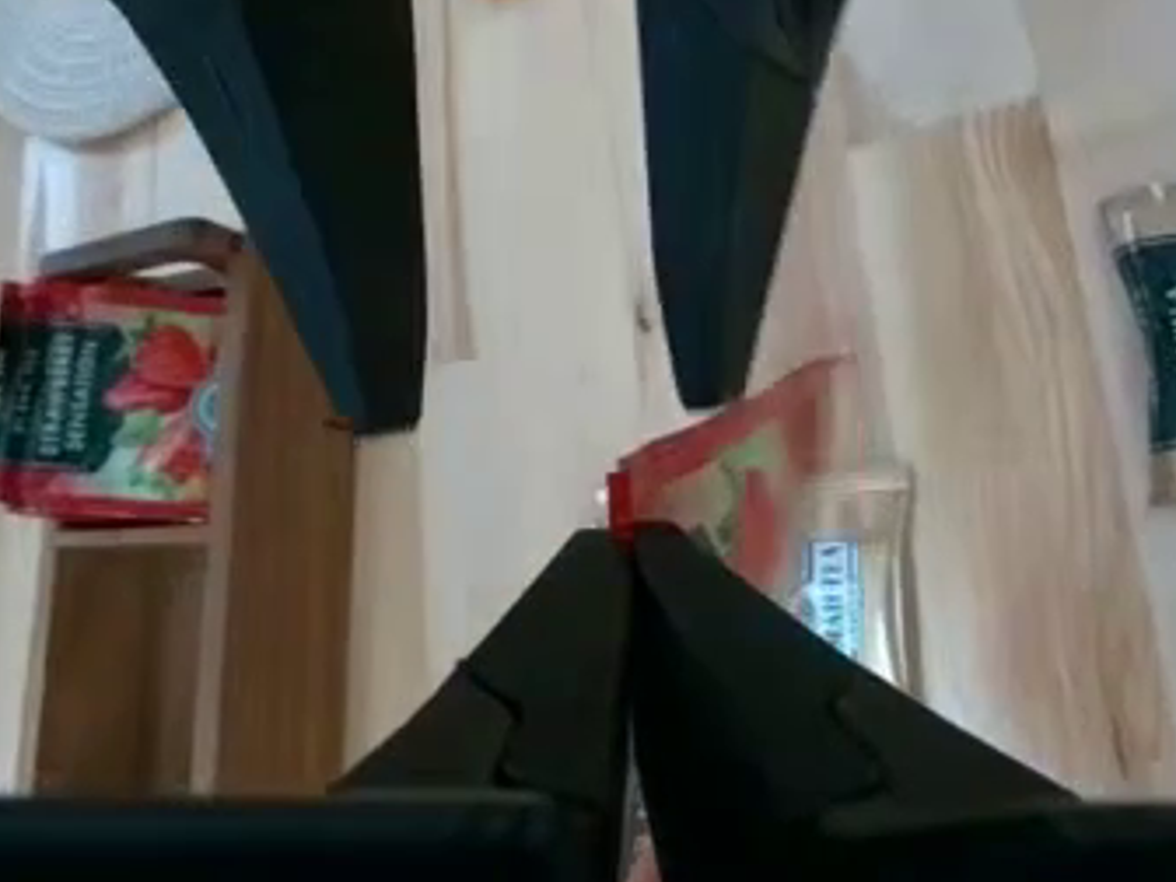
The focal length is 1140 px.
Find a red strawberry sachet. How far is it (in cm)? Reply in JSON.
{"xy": [96, 428], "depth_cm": 31.1}
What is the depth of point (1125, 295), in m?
0.23
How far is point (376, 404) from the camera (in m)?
0.13
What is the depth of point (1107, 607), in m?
0.23
